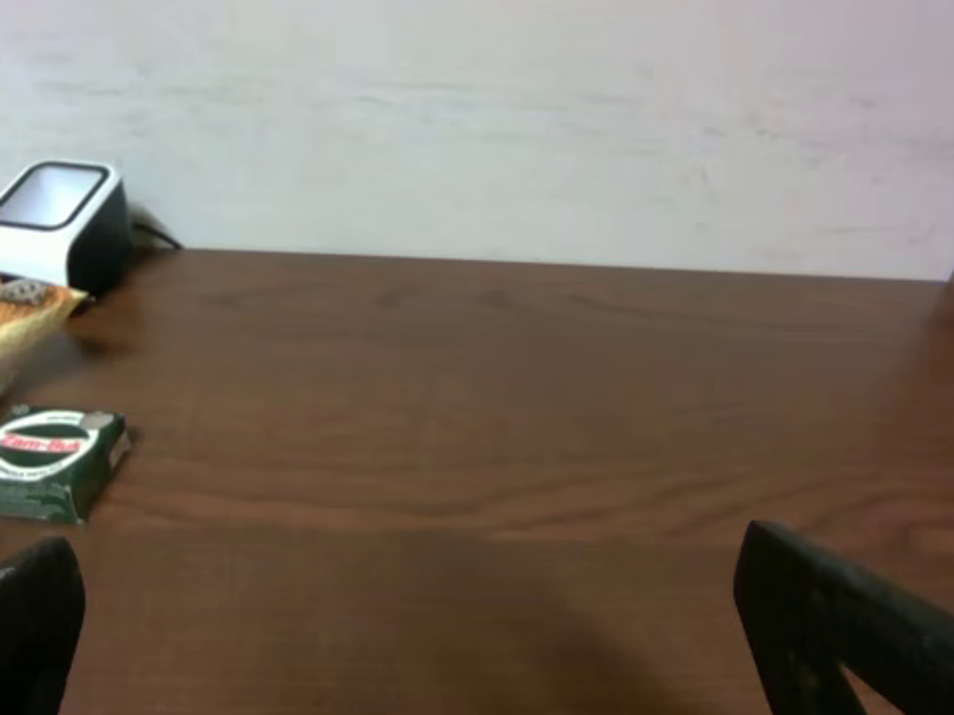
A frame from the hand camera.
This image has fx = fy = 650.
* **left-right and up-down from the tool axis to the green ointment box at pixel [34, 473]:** left: 17.7 cm; down: 11.2 cm
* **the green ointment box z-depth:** 31.4 cm
